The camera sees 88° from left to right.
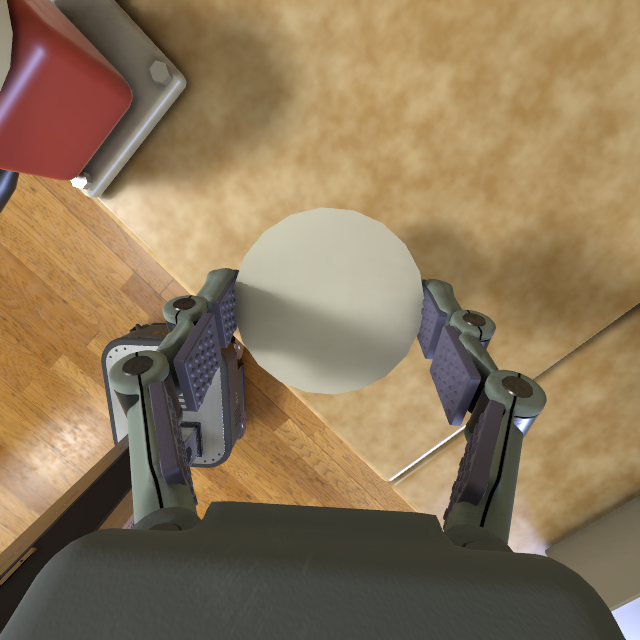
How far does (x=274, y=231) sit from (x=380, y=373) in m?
0.075

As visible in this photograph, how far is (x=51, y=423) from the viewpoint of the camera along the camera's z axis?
142.4cm

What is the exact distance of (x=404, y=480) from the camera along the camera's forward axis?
0.327 m

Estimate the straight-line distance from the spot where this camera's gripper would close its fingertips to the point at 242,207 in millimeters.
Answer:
169

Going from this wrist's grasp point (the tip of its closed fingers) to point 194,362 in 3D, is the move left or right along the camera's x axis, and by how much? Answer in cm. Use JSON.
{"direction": "left", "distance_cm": 4.2}

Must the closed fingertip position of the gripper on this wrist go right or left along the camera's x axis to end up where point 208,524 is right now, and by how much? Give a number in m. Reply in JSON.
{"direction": "left", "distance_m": 0.020}

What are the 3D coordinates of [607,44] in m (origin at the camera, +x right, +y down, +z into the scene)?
(0.198, -0.190, 0.227)

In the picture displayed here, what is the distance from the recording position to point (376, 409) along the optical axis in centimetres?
30.8

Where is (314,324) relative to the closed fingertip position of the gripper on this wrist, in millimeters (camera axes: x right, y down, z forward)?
(-6, 6, 0)

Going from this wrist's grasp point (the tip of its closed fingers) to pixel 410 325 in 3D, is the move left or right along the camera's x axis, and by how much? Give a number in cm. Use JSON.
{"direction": "right", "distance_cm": 3.5}

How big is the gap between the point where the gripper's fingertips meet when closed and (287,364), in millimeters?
30

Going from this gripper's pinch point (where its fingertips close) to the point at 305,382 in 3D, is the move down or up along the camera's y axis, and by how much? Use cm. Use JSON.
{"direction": "down", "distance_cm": 3.2}

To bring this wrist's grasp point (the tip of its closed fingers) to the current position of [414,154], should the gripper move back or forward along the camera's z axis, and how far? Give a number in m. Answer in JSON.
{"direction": "forward", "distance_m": 0.112}

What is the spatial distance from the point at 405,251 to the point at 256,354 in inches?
3.00

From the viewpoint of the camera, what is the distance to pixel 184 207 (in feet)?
0.891

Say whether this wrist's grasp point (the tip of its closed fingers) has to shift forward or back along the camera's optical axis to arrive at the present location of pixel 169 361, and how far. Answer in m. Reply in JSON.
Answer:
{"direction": "back", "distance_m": 0.038}

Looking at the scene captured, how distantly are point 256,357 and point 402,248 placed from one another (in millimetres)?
77

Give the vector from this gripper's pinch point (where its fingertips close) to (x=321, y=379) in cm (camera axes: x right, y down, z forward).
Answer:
(-0.3, 3.1, 0.7)

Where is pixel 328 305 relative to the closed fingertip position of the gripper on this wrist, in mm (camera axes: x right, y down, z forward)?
(0, -2, -2)

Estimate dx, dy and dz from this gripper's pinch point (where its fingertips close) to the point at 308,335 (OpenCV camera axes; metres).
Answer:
(-0.008, 0.011, 0.002)
